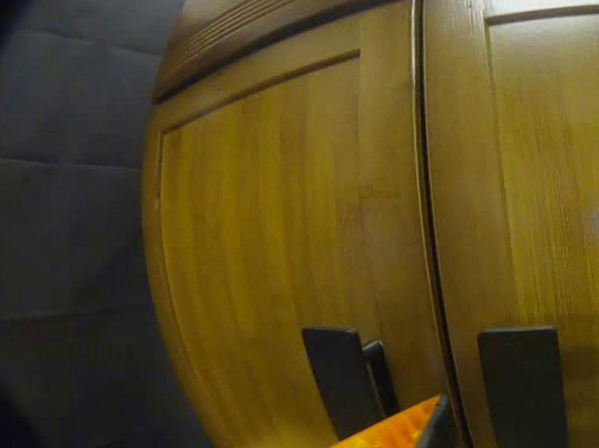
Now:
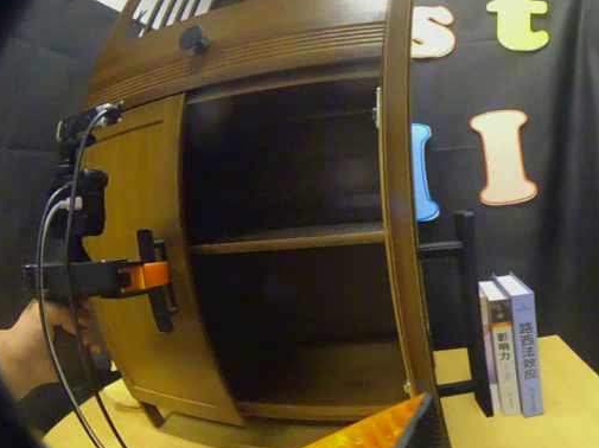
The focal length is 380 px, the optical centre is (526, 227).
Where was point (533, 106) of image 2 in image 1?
out of view
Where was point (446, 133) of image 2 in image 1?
out of view
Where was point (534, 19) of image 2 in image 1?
out of view
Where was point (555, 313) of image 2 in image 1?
out of view
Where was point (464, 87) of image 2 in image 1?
out of view
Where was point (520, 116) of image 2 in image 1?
out of view
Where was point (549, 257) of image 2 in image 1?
out of view
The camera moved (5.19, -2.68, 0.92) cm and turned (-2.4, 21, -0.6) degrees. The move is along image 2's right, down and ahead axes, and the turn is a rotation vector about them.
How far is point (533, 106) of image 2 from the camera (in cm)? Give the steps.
In image 1: out of view, so can't triangulate
Depth by eye ≈ 20.5 cm
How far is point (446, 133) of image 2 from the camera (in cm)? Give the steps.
In image 1: out of view, so can't triangulate
Depth by eye ≈ 20.2 cm
